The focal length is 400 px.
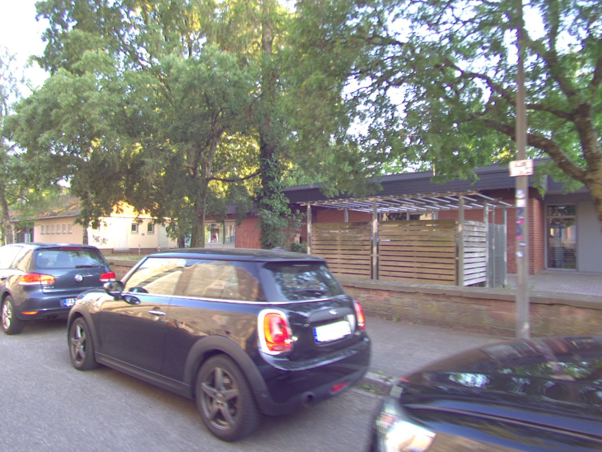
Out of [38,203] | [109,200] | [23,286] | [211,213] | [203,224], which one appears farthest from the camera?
[38,203]

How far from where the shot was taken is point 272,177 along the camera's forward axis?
13987mm

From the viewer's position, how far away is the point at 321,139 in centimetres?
798

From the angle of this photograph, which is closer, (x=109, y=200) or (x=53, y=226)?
(x=109, y=200)

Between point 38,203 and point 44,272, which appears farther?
point 38,203

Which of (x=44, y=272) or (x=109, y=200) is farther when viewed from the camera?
(x=109, y=200)

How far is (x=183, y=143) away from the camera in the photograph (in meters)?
11.0

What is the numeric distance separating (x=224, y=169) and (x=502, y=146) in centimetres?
1635

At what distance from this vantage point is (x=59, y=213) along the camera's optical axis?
34.0 m

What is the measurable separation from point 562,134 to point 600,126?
2.04ft

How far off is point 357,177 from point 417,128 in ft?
9.46

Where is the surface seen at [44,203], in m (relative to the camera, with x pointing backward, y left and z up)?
(-28.62, 19.48, 1.68)

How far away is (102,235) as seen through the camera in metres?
31.3

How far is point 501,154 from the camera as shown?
31.6ft

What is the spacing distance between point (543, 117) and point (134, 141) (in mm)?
9967

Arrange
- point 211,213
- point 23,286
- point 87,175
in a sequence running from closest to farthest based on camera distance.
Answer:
point 23,286, point 87,175, point 211,213

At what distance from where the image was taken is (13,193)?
26.2m

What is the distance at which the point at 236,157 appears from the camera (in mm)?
24444

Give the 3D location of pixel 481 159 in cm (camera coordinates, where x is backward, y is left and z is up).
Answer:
(-980, -422, 152)

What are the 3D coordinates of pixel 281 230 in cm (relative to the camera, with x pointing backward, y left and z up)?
(-1317, 68, -15)

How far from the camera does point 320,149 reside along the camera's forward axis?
7.89 meters

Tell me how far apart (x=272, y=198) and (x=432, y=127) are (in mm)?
8252

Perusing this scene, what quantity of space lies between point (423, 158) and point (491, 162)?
2.23 metres
